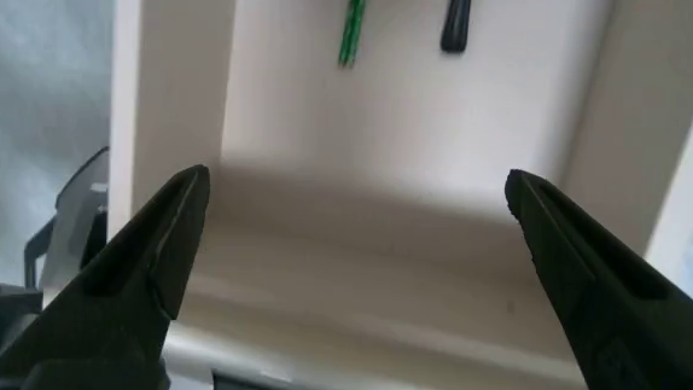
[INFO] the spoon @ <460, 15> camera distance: 356 millimeters.
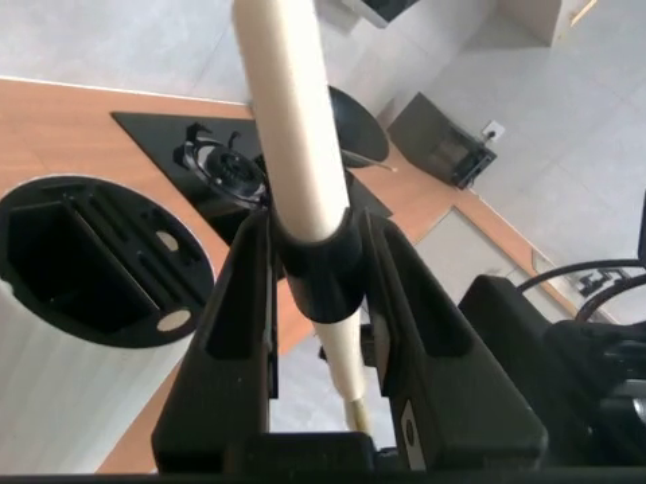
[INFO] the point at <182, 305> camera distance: 270 millimeters.
